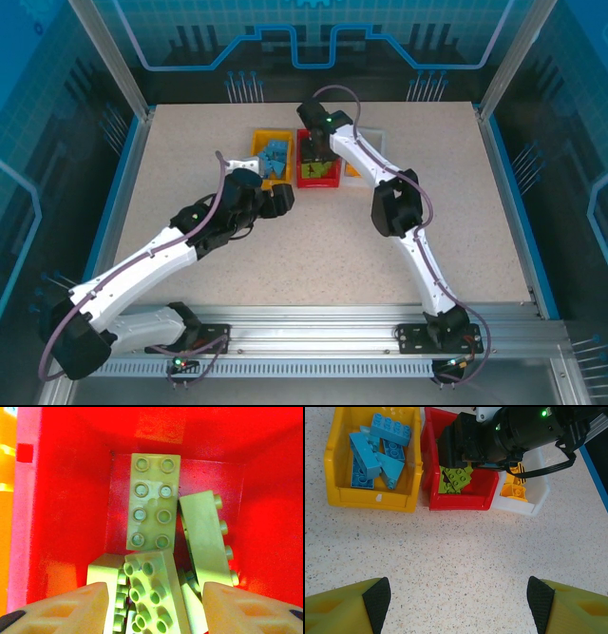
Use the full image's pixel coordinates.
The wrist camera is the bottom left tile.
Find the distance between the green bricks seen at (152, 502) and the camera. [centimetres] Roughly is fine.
Estimated at 12 cm.
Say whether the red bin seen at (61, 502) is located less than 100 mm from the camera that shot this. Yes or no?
yes
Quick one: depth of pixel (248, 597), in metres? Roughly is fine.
0.07 m or so.
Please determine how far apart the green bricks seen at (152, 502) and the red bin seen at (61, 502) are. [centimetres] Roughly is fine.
Looks like 5 cm.
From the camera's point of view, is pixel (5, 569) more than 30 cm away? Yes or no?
no
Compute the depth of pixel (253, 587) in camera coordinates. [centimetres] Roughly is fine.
11 cm or so.
